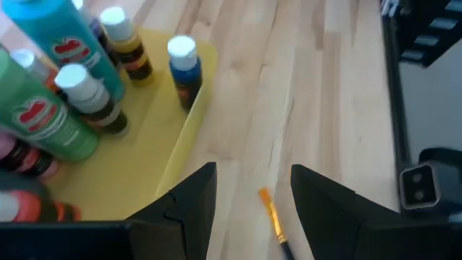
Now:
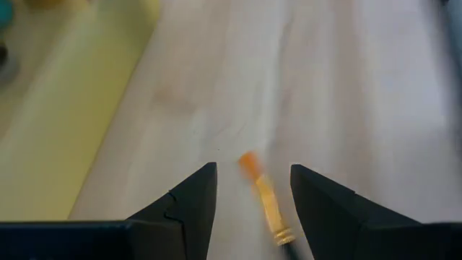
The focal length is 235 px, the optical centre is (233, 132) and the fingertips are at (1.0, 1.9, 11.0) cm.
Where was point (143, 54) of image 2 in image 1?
[202, 121]
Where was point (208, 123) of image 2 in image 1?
[241, 168]
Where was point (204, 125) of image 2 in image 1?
[238, 170]
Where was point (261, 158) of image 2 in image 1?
[272, 191]
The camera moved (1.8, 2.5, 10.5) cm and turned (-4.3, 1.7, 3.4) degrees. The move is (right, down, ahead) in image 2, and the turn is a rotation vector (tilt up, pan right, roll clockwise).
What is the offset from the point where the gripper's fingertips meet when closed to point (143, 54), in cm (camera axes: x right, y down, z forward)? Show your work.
Same point in image 1: (202, 121)
Lens distortion: small
Corrected for the turn = (202, 121) rotated by (4.3, -1.7, -3.4) degrees = (194, 105)
Disparity in x = 194 - 143 = 51 px
Pixels from centre = 194 - 233 = -39 px
Depth = (focal length · move right - pixels from centre · move ahead) / disparity = (235 · 1.8 - (-39) · 10.5) / 51 = (423 - (-409.5)) / 51 = 832.5 / 51 = 16.3 cm
Right of the camera = (x - centre x) · depth / focal length = (143 - 233) · 16.3 / 235 = -6.2 cm
Down from the camera = (y - centre y) · depth / focal length = (54 - 132) · 16.3 / 235 = -5.4 cm
Offset = (right, down, depth) - fingertips = (-6.2, -5.4, 16.3) - (1.0, 1.9, 11.0) = (-7.2, -7.3, 5.3) cm
Would the fingertips close on that exact spot? no
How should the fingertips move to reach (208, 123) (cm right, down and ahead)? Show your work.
Same point in image 1: (241, 168)
Lens distortion: small
Corrected for the turn = (241, 168) rotated by (4.3, -1.7, -3.4) degrees = (236, 150)
Disparity in x = 236 - 208 = 28 px
Pixels from centre = 236 - 233 = 3 px
Depth = (focal length · move right - pixels from centre · move ahead) / disparity = (235 · 1.8 - 3 · 10.5) / 28 = (423 - 31.5) / 28 = 391.5 / 28 = 14.0 cm
Right of the camera = (x - centre x) · depth / focal length = (208 - 233) · 14.0 / 235 = -1.5 cm
Down from the camera = (y - centre y) · depth / focal length = (123 - 132) · 14.0 / 235 = -0.5 cm
Offset = (right, down, depth) - fingertips = (-1.5, -0.5, 14.0) - (1.0, 1.9, 11.0) = (-2.5, -2.4, 3.0) cm
Would the fingertips close on that exact spot? no
